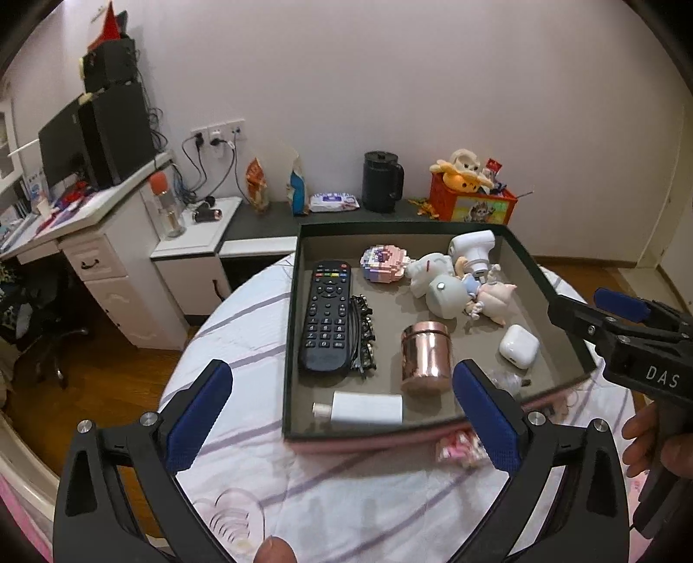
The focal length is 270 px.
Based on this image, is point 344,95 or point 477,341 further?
point 344,95

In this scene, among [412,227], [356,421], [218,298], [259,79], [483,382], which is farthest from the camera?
[218,298]

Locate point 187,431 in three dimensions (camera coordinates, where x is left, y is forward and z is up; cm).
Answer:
(5.0, 6.7, -4.8)

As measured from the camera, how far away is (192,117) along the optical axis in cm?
81.8

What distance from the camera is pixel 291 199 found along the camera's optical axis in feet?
3.220

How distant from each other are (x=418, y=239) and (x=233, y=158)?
93.2 cm

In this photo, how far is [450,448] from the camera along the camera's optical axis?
0.156 m

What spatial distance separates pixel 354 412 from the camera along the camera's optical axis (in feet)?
0.553

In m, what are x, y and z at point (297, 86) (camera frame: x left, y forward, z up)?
(0.158, 0.787, 0.738)

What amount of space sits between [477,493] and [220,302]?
3.511 ft

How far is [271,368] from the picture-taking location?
0.236 metres

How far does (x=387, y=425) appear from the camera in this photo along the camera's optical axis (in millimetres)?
164

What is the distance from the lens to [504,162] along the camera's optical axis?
3.220 feet

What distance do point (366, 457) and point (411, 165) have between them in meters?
1.101

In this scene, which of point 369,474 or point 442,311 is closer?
point 369,474

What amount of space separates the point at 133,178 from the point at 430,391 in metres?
1.052

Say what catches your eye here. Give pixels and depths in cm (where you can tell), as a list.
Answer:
- white charger [366,408]: 17.0 cm
- desk [100,242]
- copper tin [425,356]: 19.4 cm
- black jug [381,182]: 93.7 cm
- black remote [326,316]: 25.8 cm
- dark tray [291,347]: 20.2 cm

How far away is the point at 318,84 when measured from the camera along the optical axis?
0.785m
